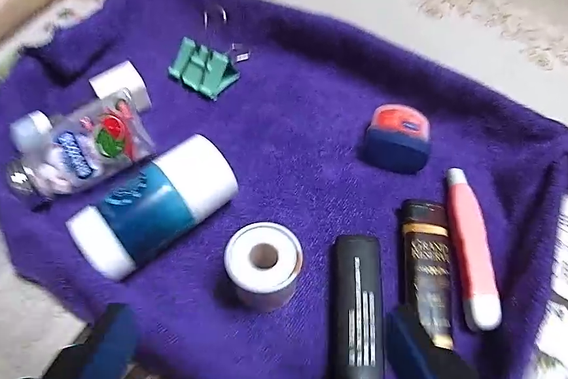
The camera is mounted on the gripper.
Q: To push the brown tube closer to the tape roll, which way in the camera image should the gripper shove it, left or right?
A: left
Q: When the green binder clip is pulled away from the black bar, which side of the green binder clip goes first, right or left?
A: left
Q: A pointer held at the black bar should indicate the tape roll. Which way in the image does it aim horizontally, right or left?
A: left
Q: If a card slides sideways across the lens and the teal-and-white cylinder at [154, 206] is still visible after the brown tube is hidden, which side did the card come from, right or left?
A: right
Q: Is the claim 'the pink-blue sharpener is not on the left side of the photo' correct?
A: yes
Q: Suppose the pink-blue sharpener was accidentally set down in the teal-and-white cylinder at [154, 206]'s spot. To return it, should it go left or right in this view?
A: right
